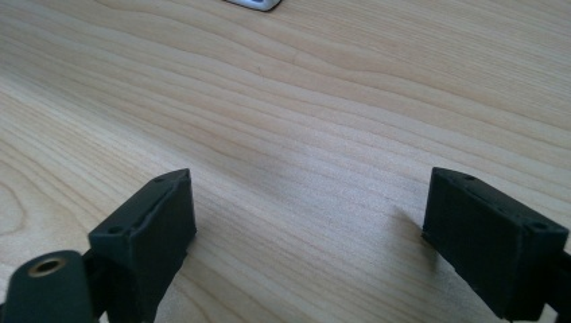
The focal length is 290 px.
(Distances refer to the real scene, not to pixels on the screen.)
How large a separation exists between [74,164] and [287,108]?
91 millimetres

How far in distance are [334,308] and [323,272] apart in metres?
0.011

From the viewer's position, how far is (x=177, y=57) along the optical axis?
0.148 meters

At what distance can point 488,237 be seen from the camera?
66mm

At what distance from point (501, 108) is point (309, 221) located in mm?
109

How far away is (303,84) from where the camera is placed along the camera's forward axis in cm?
14.2

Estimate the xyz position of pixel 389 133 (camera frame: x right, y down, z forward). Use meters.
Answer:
(0.046, -0.012, 0.128)

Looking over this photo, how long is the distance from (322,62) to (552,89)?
0.114 meters

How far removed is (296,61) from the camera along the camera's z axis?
0.489 feet

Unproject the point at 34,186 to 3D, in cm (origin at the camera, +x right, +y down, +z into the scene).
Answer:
(-9.7, 1.0, 11.2)

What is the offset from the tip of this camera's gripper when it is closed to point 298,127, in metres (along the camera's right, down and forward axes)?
(-0.003, -0.022, 0.017)

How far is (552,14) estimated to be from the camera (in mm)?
173

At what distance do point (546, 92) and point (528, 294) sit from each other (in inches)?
5.04

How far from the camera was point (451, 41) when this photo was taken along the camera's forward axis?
160mm

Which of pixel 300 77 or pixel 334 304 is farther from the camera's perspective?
pixel 300 77

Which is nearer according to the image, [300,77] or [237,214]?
[237,214]

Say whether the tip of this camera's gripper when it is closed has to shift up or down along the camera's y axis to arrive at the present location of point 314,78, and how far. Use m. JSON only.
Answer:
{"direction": "up", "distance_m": 0.047}

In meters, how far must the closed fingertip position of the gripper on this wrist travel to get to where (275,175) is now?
0.013

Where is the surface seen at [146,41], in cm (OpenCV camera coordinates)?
(-7.4, -6.4, 15.4)

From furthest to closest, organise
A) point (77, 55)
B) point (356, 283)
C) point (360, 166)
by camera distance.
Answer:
1. point (77, 55)
2. point (360, 166)
3. point (356, 283)

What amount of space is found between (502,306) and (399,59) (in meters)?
0.123

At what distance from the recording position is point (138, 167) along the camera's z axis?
0.117m

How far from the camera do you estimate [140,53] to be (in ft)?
0.491

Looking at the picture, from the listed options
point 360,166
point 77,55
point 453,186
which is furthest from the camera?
point 77,55

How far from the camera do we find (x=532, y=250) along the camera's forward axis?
0.058 metres

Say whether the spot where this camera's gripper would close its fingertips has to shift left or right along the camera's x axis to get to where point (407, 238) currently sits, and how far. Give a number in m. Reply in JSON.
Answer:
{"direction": "right", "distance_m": 0.035}
